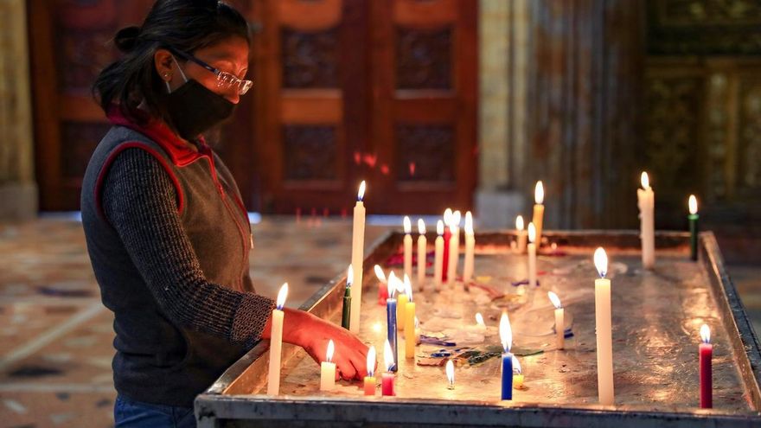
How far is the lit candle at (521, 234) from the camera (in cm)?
295.3
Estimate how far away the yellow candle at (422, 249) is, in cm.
246.7
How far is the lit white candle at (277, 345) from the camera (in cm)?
149.6
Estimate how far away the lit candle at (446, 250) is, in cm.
266.0
